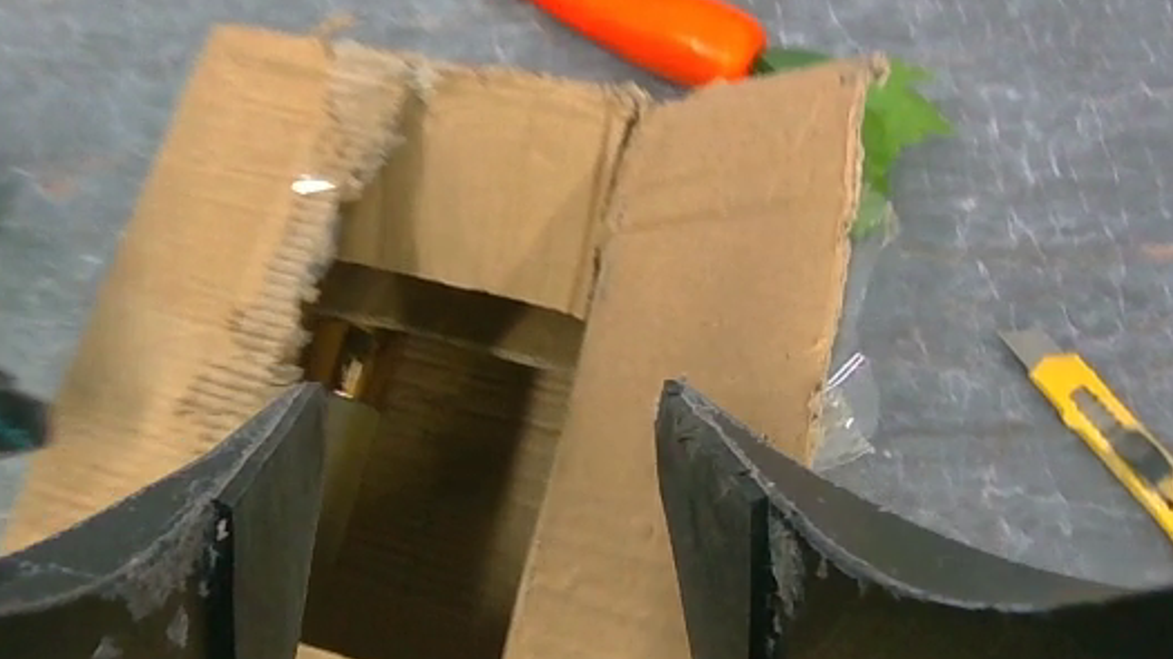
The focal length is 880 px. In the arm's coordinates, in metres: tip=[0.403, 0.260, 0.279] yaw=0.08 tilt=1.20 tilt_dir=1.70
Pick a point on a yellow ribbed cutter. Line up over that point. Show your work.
Yellow ribbed cutter: at (1160, 483)
Spot straight below the gripper: (559, 521)
Error right in the picture ≈ 0.258 m
Error up in the picture ≈ 0.010 m
Picture right, in the arm's axes = (cos(yaw), sin(yaw)) = (cos(0.08), sin(0.08)) = (0.997, 0.080)
Picture up, in the arm's axes = (-sin(yaw), cos(yaw)) = (-0.080, 0.997)
Move = error right × picture right + error up × picture up = 0.258 × (0.997, 0.080) + 0.010 × (-0.080, 0.997) = (0.256, 0.031) m
Target = tip + move = (0.403, 0.260) + (0.256, 0.031) = (0.659, 0.291) m
Length of the move = √(0.256² + 0.031²) = 0.258 m
Lined up to begin with (within 0.02 m)? 0.258 ≥ 0.02, so no
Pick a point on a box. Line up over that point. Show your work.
Box: at (568, 244)
Spot straight below the gripper: (559, 521)
Error right in the picture ≈ 0.011 m
Error up in the picture ≈ 0.077 m
Picture right, in the arm's axes = (cos(yaw), sin(yaw)) = (cos(0.08), sin(0.08)) = (0.997, 0.080)
Picture up, in the arm's axes = (-sin(yaw), cos(yaw)) = (-0.080, 0.997)
Move = error right × picture right + error up × picture up = 0.011 × (0.997, 0.080) + 0.077 × (-0.080, 0.997) = (0.005, 0.078) m
Target = tip + move = (0.403, 0.260) + (0.005, 0.078) = (0.408, 0.338) m
Length of the move = √(0.005² + 0.078²) = 0.078 m
Lined up to begin with (within 0.02 m)? 0.078 ≥ 0.02, so no
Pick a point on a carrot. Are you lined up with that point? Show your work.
Carrot: at (678, 32)
Spot straight below the gripper: (559, 521)
Error right in the picture ≈ 0.067 m
Error up in the picture ≈ 0.229 m
Picture right, in the arm's axes = (cos(yaw), sin(yaw)) = (cos(0.08), sin(0.08)) = (0.997, 0.080)
Picture up, in the arm's axes = (-sin(yaw), cos(yaw)) = (-0.080, 0.997)
Move = error right × picture right + error up × picture up = 0.067 × (0.997, 0.080) + 0.229 × (-0.080, 0.997) = (0.048, 0.234) m
Target = tip + move = (0.403, 0.260) + (0.048, 0.234) = (0.451, 0.494) m
Length of the move = √(0.048² + 0.234²) = 0.239 m
Lined up (within 0.02 m)? 0.239 ≥ 0.02, so no
